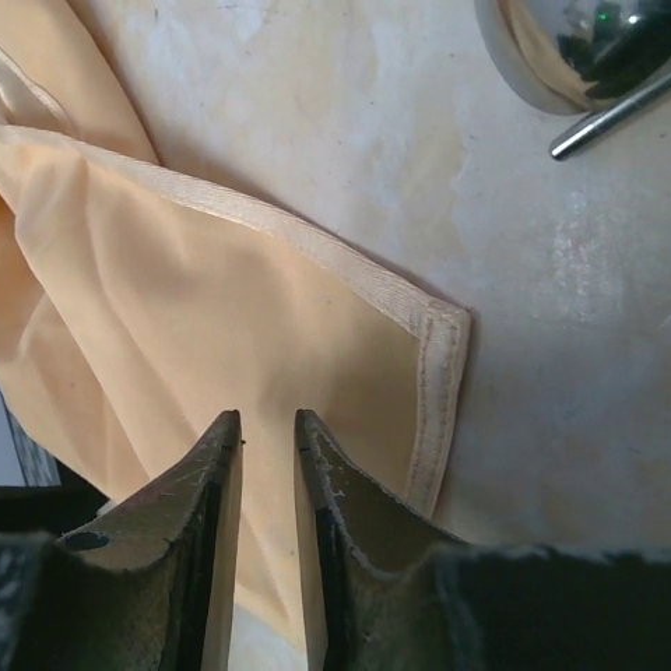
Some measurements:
[INFO] the cloth at pixel (x=171, y=304) horizontal side vs hand: Left.
[INFO] remaining stroke from the gripper tips to the cloth at pixel (x=171, y=304): 3.6 cm.
